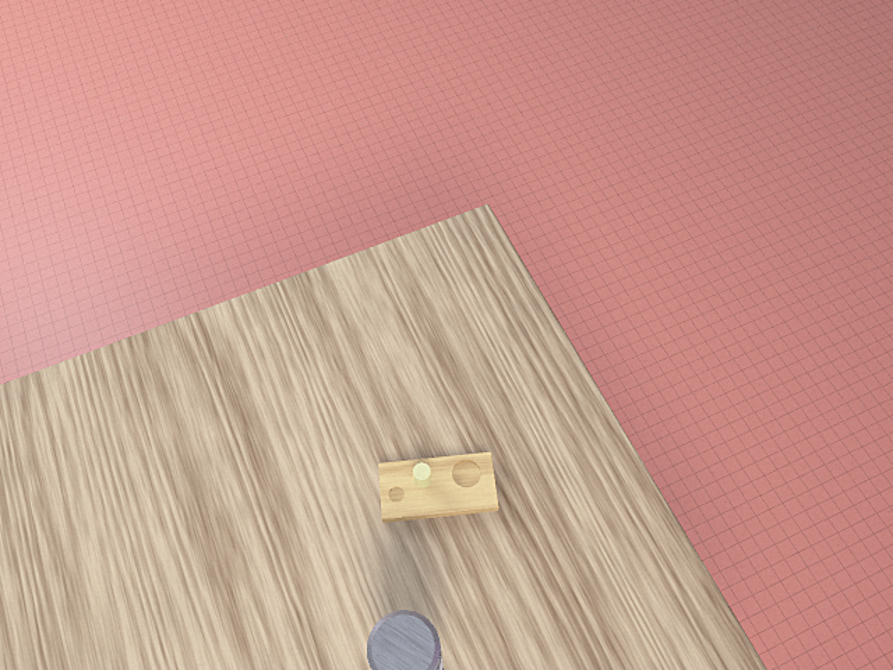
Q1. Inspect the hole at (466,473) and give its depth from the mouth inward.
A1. around 0.6cm

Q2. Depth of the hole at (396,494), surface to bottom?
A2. around 0.3cm

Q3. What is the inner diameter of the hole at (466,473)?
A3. around 2.7cm

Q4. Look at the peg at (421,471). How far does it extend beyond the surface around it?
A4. around 2.3cm

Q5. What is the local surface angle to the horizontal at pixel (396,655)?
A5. around 0 deg

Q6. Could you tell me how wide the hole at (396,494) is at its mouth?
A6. around 1.5cm

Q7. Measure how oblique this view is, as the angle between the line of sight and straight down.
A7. around 29 deg

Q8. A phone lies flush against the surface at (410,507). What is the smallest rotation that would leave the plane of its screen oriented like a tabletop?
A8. around 0 deg

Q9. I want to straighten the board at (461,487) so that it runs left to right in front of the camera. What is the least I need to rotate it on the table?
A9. around 6 deg

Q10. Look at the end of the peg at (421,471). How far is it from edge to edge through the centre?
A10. around 1.6cm

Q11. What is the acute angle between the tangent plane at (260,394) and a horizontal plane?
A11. around 0 deg

